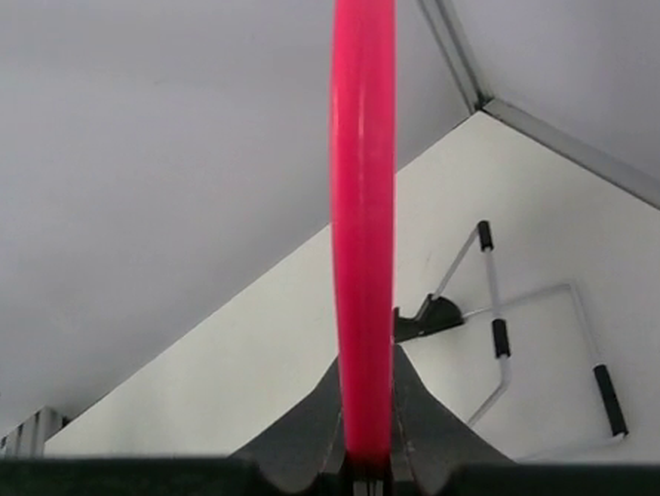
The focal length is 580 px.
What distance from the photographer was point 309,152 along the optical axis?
751 mm

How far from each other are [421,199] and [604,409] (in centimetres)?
34.3

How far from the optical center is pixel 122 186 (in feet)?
2.292

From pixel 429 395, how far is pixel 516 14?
54.6 centimetres

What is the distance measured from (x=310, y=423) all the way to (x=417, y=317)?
448 mm

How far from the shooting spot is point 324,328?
61.6cm

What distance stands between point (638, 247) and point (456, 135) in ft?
1.019

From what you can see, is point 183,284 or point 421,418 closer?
point 421,418

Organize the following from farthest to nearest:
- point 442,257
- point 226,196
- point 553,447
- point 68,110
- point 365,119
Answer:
point 226,196
point 68,110
point 442,257
point 553,447
point 365,119

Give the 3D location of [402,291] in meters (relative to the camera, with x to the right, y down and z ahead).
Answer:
(0.075, 0.045, 0.589)

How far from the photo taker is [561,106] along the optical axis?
589 mm

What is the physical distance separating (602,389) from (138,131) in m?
0.548

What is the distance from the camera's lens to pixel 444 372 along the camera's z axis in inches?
19.36

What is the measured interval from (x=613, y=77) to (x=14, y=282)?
68.1 centimetres

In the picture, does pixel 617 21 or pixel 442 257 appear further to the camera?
pixel 442 257

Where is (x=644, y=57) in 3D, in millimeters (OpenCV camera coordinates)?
(235, -143, 423)

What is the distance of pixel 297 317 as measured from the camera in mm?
655

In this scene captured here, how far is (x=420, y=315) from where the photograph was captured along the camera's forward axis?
52.4 centimetres

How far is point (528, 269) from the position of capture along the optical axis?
20.35 inches

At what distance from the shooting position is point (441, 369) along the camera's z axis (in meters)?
0.496

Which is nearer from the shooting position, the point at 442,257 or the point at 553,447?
the point at 553,447

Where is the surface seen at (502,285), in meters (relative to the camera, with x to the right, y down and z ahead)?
(0.159, 0.035, 0.522)

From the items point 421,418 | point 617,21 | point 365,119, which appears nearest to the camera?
point 365,119
